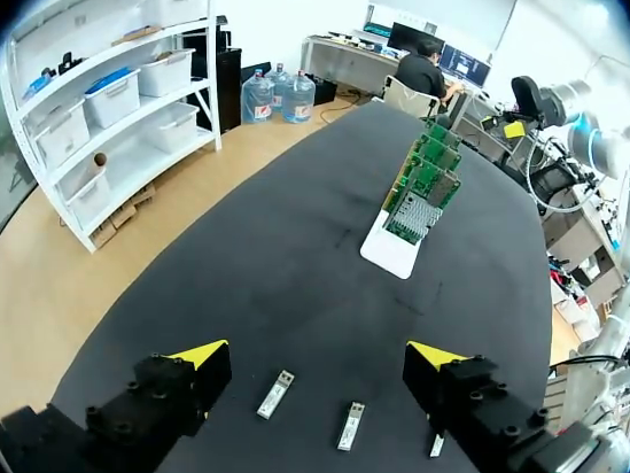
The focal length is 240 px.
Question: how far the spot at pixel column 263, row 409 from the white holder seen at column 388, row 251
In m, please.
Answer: Estimated: 0.263m.

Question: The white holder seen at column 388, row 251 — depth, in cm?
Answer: Its depth is about 33.9cm.

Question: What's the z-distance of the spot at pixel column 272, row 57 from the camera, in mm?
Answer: The depth is 1955mm.

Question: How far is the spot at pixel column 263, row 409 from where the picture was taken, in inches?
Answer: The spot at pixel column 263, row 409 sits about 7.6in away.

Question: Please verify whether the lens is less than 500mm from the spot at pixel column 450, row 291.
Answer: Yes.

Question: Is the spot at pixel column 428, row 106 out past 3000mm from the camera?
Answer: No.

